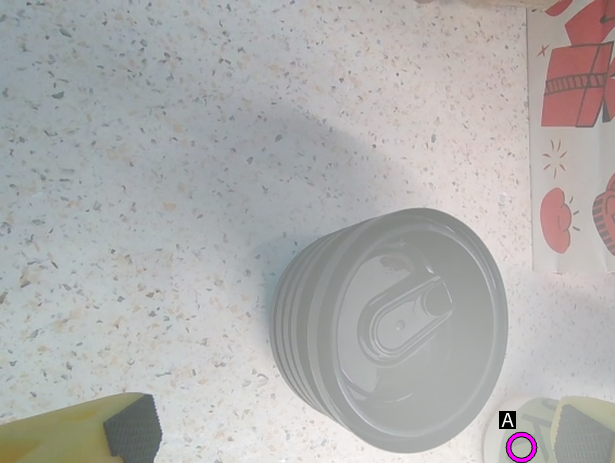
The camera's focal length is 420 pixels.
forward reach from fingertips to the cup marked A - 10 cm.
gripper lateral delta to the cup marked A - 10 cm to the right.
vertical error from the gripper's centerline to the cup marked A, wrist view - 13 cm down.
